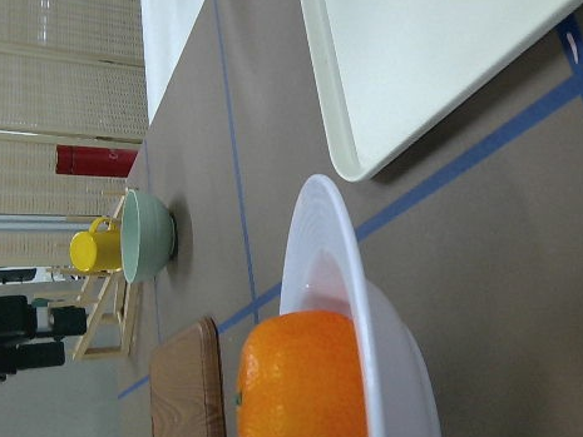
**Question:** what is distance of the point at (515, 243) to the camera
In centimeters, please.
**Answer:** It's 27.5 centimeters away.

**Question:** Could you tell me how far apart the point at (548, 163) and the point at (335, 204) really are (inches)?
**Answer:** Somewhere around 4.7 inches.

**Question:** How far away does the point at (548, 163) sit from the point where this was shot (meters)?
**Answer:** 0.258 meters or so.

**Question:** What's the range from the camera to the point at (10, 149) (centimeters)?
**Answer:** It's roughly 186.8 centimeters from the lens.

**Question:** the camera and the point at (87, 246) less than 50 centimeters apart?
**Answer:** No

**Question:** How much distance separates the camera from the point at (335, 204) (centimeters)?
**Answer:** About 19.9 centimeters.

